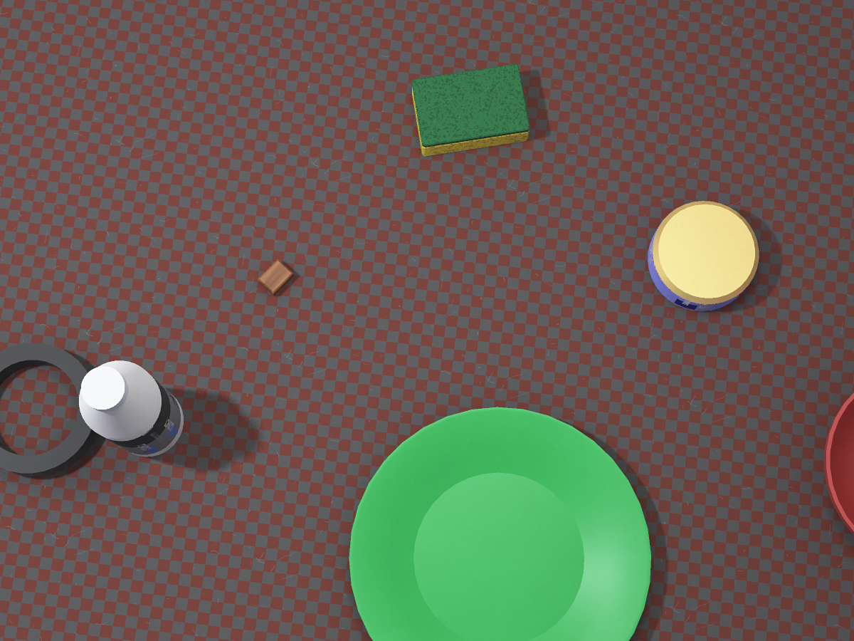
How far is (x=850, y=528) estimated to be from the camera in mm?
1112

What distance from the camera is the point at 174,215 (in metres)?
1.22

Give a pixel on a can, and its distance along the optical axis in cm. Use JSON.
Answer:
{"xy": [703, 256], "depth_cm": 117.8}

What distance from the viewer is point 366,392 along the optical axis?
1190 mm

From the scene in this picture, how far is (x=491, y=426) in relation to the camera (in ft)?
3.83

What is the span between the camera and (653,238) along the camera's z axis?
1188 mm

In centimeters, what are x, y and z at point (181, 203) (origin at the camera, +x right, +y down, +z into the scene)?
(-20.3, -9.7, 122.2)

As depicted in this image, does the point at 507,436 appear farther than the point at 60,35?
No

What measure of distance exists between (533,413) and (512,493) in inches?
2.60

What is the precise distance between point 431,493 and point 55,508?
11.73 inches

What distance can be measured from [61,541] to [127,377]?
197 mm

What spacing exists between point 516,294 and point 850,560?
0.34 meters

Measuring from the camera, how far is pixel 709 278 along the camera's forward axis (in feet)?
3.85

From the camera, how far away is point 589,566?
115.8cm

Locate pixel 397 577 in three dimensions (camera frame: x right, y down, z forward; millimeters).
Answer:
(-23, 200, 1152)

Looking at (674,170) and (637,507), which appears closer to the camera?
(637,507)

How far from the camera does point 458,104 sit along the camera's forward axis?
120.7 cm

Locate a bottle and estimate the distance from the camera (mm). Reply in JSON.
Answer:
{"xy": [130, 408], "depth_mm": 1042}
